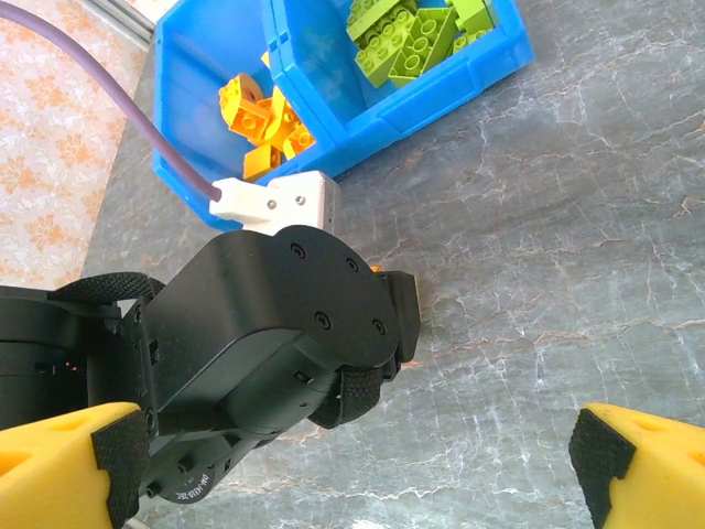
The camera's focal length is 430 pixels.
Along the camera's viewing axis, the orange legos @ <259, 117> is 43cm out.
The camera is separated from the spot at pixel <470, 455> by 28cm.
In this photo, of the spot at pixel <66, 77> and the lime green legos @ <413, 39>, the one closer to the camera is the lime green legos @ <413, 39>.
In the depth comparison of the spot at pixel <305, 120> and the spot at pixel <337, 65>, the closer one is the spot at pixel <305, 120>.
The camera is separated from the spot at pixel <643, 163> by 27cm.
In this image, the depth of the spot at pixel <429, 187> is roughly 35cm.
